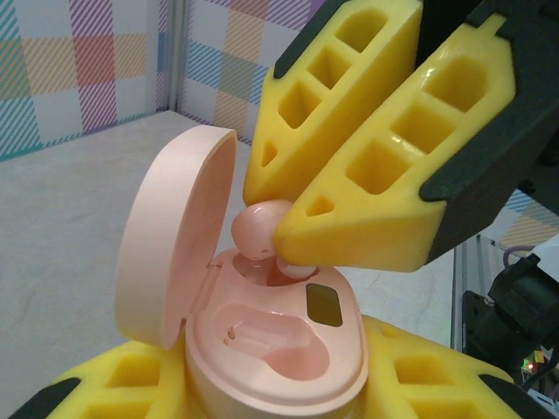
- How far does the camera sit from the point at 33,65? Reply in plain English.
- The z-distance from the camera to the point at 33,65 is 55.0 centimetres.
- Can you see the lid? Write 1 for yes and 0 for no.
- 1
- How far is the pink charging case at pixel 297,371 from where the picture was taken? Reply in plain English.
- The pink charging case at pixel 297,371 sits 7.0 centimetres from the camera.
